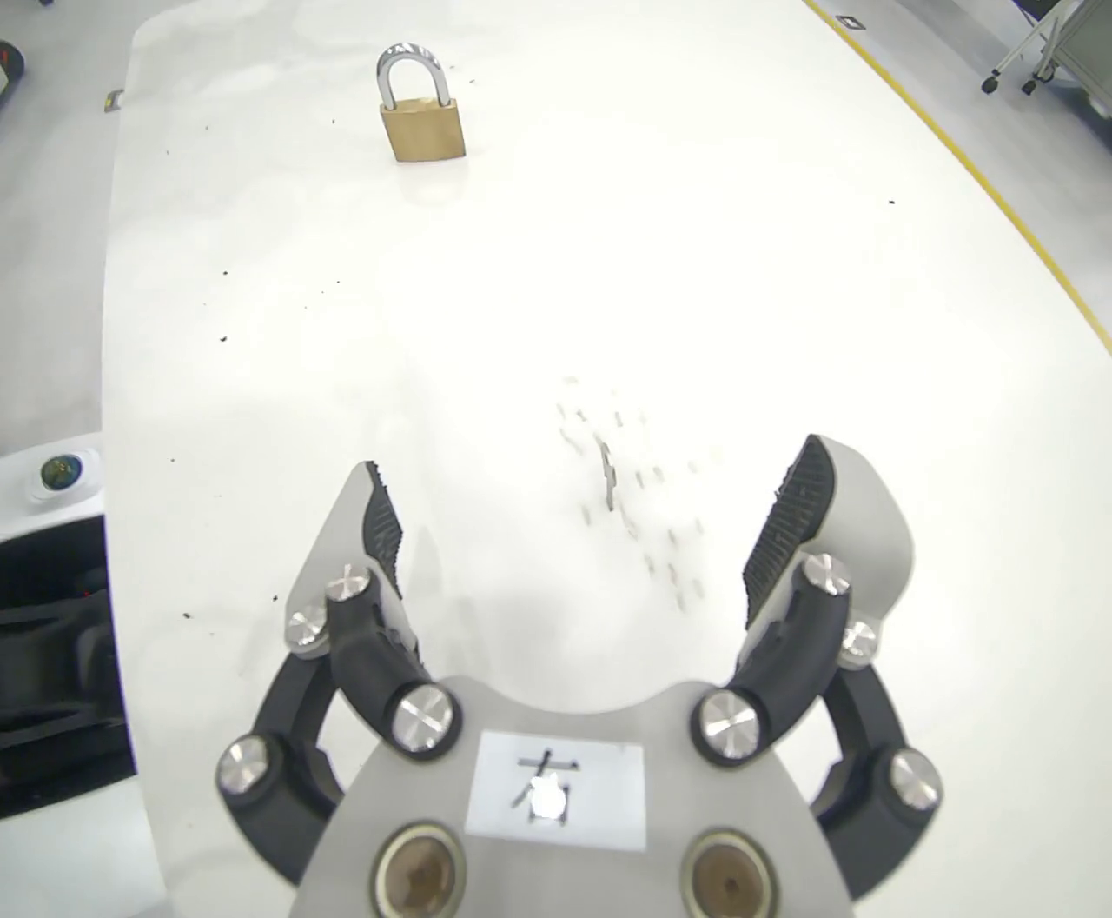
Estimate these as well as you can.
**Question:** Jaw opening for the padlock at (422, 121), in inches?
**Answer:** About 1.7 inches across.

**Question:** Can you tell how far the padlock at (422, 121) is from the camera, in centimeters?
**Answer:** That's 24.1 centimeters.

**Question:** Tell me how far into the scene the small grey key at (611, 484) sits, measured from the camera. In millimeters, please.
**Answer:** That's 191 millimeters.

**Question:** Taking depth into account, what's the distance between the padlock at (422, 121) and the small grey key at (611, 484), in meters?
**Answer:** About 0.239 meters, straight-line.

